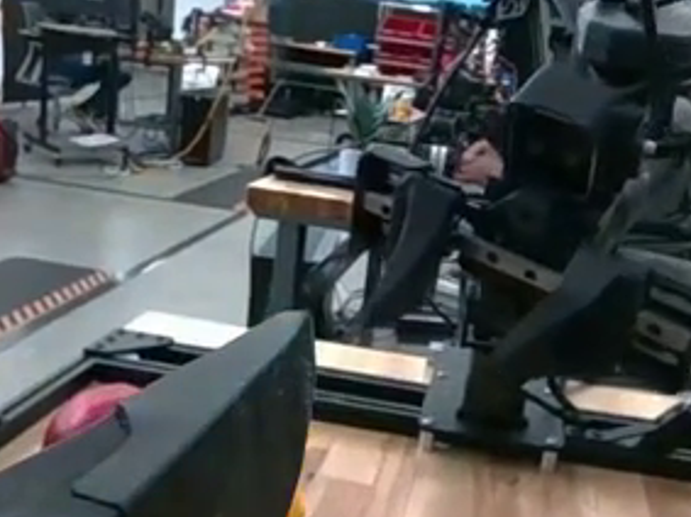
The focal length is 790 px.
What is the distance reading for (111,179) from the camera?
17.556 feet

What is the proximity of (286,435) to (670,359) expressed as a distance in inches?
10.58

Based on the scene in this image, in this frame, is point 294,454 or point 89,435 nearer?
point 89,435

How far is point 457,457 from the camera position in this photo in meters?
0.681

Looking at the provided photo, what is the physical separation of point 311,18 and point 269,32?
1.021ft

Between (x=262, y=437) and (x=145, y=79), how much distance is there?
605.4cm

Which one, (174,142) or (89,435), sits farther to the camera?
(174,142)

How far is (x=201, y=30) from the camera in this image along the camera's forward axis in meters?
5.705

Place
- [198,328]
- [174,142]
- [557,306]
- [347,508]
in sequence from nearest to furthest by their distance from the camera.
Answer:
[557,306] < [347,508] < [198,328] < [174,142]

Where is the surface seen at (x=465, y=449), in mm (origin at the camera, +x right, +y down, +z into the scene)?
(106, 166, 691)

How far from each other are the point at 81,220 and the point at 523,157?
422.2cm

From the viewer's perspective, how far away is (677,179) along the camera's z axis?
0.367m

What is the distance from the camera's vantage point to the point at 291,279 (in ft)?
6.545

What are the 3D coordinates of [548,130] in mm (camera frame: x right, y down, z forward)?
(97, -61, 367)

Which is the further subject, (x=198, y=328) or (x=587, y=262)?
(x=198, y=328)

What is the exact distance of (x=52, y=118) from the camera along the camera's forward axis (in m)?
5.537

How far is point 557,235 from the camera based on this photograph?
0.366m

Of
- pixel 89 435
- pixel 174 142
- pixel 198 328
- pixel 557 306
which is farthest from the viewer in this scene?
pixel 174 142

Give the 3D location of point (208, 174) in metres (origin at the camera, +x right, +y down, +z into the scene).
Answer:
(-0.900, -0.578, 5.535)

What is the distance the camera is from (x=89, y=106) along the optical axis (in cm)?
567.4

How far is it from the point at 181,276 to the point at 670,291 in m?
3.398

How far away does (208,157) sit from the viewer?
574.6 cm

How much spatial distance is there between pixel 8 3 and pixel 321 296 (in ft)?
14.584
